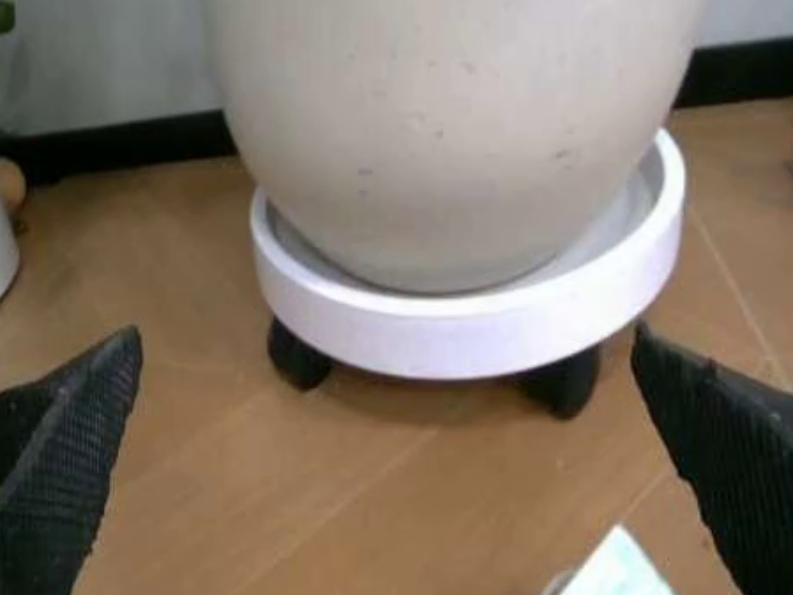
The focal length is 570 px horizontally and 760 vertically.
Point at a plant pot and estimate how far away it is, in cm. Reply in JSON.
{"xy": [449, 80], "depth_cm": 34.1}
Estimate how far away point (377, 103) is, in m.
0.359
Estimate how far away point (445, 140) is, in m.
0.359
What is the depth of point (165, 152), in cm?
100.1
